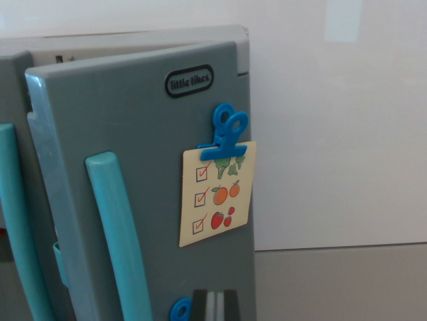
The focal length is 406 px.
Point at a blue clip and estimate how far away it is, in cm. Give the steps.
Pixel: (228, 138)
Endpoints: (216, 159), (239, 111)
Size in the image = sqrt((239 - 216)^2 + (159 - 111)^2) = 53 px
True size ≈ 4.1 cm
Depth = focal length * true size / size in the image = 406 * 4.1 / 53 = 31.4 cm
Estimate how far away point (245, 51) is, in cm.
31.9
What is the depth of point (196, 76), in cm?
28.7
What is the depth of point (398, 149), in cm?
56.6
